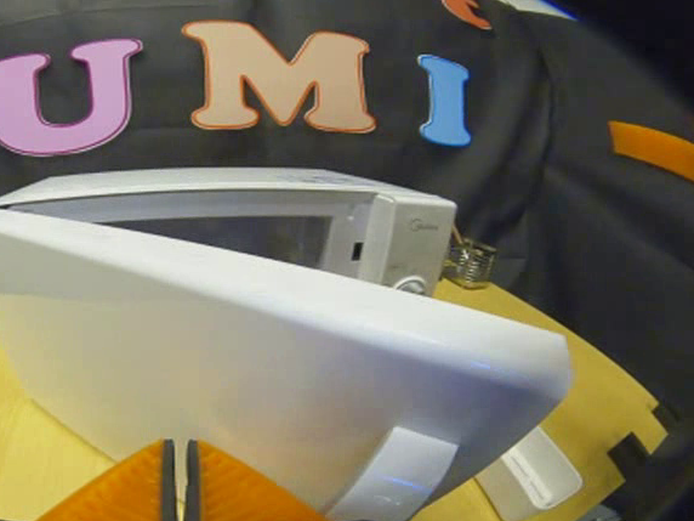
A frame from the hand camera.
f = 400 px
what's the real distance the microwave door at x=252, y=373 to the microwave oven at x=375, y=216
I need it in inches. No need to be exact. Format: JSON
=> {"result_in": 9}
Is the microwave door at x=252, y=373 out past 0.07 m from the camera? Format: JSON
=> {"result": true}
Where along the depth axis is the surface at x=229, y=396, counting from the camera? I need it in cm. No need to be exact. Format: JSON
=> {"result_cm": 13}
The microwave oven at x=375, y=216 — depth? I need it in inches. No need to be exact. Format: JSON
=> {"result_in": 13}
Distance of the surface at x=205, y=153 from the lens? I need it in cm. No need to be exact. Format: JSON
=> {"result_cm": 61}
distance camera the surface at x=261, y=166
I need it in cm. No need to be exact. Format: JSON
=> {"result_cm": 66}
